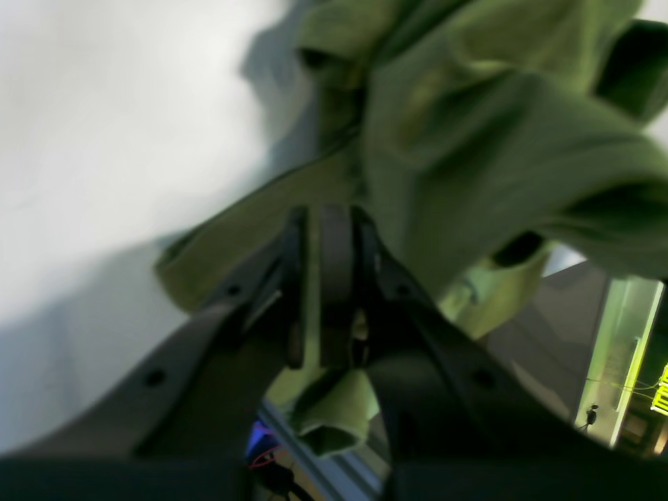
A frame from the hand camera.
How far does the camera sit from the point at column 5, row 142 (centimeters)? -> 9.1
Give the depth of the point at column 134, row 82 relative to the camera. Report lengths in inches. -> 4.1
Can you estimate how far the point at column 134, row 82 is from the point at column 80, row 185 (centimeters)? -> 3.2
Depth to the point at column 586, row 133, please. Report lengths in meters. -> 0.079
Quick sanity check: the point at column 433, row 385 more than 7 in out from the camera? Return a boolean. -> False
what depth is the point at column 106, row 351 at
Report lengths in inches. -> 4.5
